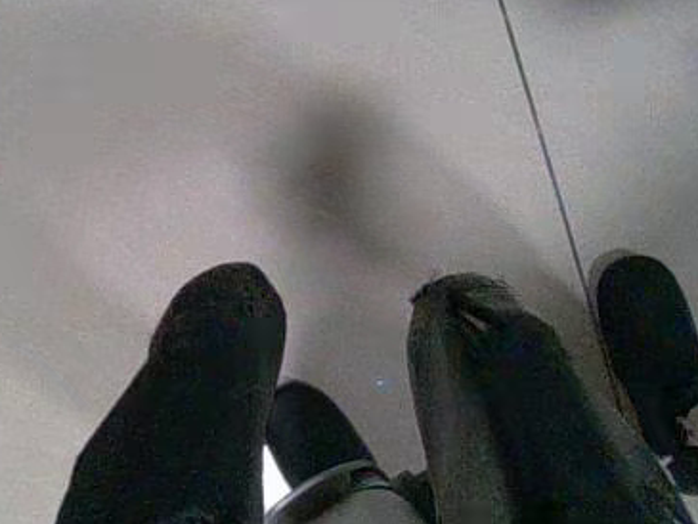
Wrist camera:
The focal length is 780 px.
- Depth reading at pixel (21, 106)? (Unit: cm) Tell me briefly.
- 63.0 centimeters or so.
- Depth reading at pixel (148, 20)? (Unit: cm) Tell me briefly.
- 64.2 centimeters or so.
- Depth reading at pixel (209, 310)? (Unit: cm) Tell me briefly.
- 8.4 centimeters or so.
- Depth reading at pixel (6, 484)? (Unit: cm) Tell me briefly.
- 59.8 centimeters or so.
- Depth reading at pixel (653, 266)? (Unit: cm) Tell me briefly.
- 64.2 centimeters or so.
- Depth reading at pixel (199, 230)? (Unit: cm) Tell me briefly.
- 62.4 centimeters or so.
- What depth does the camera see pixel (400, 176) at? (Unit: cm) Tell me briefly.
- 63.7 centimeters.
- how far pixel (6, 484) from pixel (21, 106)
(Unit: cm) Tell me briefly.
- That's roughly 31.1 centimeters.
